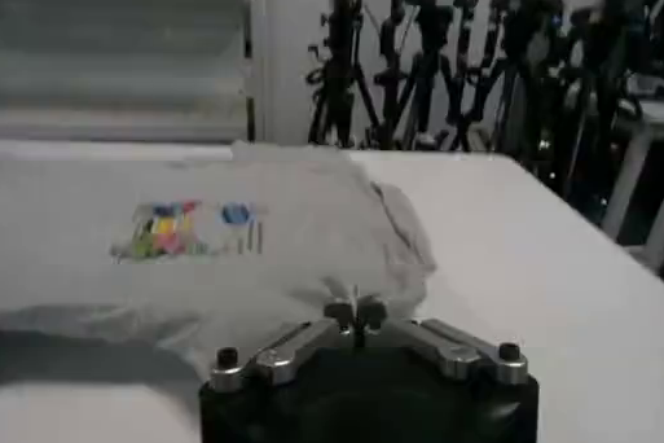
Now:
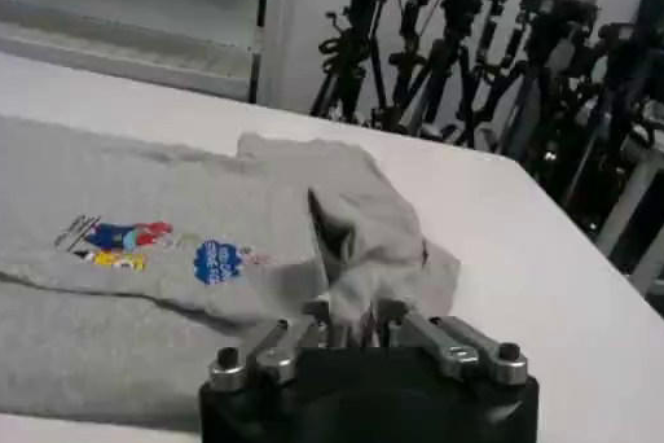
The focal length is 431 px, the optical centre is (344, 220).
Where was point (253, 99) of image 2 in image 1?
[251, 139]
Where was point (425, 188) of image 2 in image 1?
[429, 200]
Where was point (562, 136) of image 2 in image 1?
[553, 122]
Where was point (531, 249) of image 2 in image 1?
[536, 241]
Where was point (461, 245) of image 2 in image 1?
[471, 248]
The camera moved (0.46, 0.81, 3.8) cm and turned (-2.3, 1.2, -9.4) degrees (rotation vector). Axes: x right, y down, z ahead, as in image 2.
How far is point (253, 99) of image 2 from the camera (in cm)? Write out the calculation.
Match in image 1: (251, 139)
Lens distortion: small
Corrected for the turn = (251, 139) rotated by (2.3, -1.2, 9.4) degrees = (257, 106)
Disparity in y = 106 - 99 = 7 px, too small to triangulate
Depth: about 95.7 cm
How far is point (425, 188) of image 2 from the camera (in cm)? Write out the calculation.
Match in image 1: (429, 200)
Lens distortion: small
Corrected for the turn = (429, 200) rotated by (2.3, -1.2, 9.4) degrees = (423, 196)
Disparity in y = 196 - 188 = 8 px, too small to triangulate
Depth: about 55.1 cm
